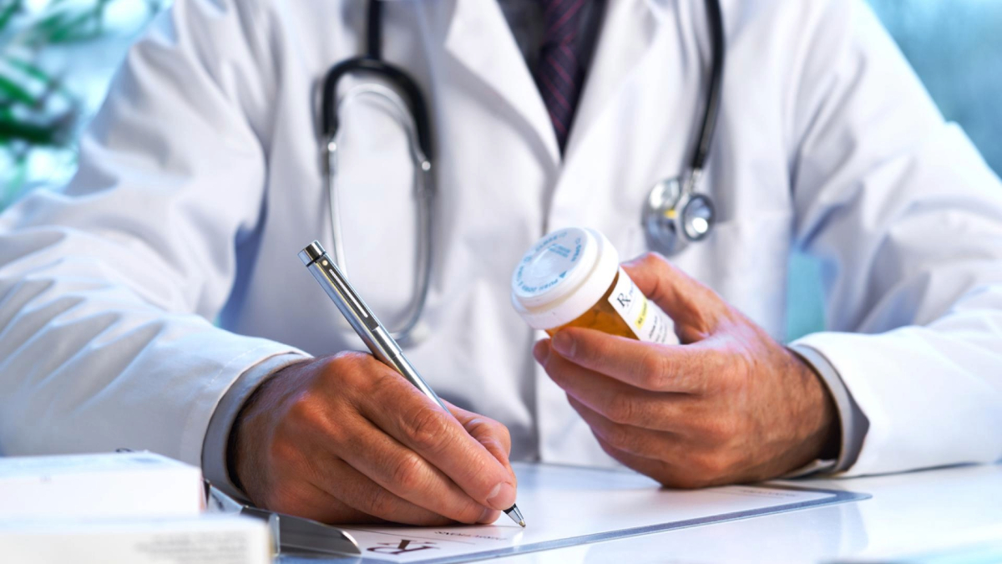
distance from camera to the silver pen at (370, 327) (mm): 533
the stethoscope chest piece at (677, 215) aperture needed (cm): 4.4
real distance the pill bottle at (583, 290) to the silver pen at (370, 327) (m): 0.087
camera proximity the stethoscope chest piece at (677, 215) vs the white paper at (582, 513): white paper
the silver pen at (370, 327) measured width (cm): 0.9
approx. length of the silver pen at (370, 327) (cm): 13.8
